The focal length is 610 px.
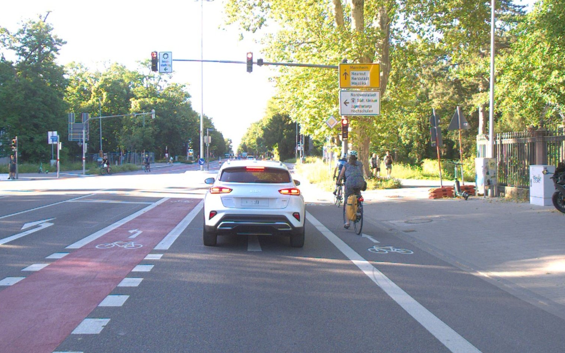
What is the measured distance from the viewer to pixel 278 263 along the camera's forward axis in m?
9.17

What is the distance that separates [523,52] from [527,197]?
528 centimetres

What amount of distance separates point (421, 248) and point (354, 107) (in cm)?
1579

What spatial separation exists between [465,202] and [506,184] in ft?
8.48

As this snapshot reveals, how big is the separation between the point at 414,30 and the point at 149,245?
64.4 ft

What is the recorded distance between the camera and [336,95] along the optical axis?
29.2 meters

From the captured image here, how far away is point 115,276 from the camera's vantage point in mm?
7847

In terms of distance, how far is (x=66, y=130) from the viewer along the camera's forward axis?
68.3 metres

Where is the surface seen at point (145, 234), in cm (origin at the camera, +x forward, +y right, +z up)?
(1214, -274, -111)

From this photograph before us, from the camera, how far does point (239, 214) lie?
10.3m

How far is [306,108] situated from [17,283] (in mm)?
22606

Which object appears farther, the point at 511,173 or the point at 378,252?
the point at 511,173

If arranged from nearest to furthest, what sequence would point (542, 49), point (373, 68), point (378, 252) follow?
point (378, 252)
point (542, 49)
point (373, 68)

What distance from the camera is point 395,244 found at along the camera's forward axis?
1162 centimetres

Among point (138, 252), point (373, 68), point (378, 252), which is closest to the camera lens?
point (138, 252)

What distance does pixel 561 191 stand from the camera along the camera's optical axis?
14.5 meters

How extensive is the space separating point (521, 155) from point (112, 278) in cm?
1513

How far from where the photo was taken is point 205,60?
2665 cm

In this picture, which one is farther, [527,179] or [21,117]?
[21,117]

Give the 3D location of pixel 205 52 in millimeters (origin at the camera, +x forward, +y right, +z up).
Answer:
(26822, -3417, 5270)

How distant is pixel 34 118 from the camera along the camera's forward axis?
68150 mm

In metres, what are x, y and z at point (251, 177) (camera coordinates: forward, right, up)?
(10.42, -0.53, -0.02)

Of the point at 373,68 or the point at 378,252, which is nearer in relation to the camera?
the point at 378,252
